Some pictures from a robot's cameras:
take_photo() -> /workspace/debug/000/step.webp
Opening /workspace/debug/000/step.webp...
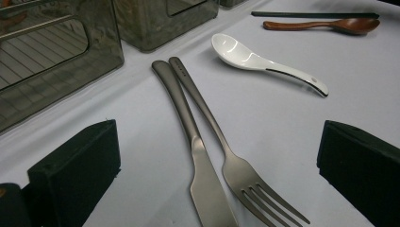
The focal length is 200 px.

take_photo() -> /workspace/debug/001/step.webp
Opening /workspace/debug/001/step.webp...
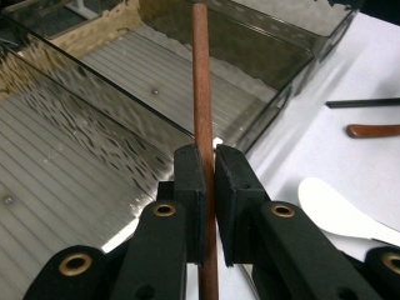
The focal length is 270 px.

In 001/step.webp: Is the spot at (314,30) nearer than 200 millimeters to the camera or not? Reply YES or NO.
NO
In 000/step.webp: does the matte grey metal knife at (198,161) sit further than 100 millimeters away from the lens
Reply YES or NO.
YES
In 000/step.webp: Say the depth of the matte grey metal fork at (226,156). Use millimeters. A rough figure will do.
151 millimeters
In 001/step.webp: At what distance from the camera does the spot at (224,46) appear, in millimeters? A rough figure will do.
314 millimeters
